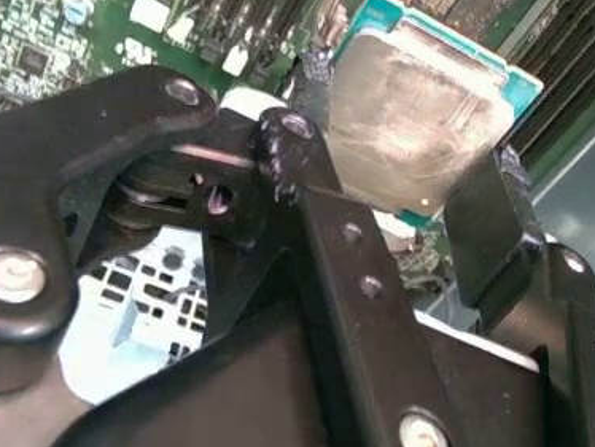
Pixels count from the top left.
Depth ordering question: pixel 318,361 in front of pixel 551,112 relative to the camera? True or false? true
Give the 3D distance separating pixel 482,34 and pixel 128,175. Answer in inches. Just the number. 7.2
What's the range from the camera to pixel 139,201? Answer in inches. Just the number. 4.0
Estimate the distance between the camera and pixel 77,193. Answer in inches. Just the number. 3.3
what is distance of pixel 116,221 to the camera
Answer in inches. Just the number. 4.0
Tell me the distance from the viewpoint to pixel 482,34. Answer in inches. Just the number. 9.4
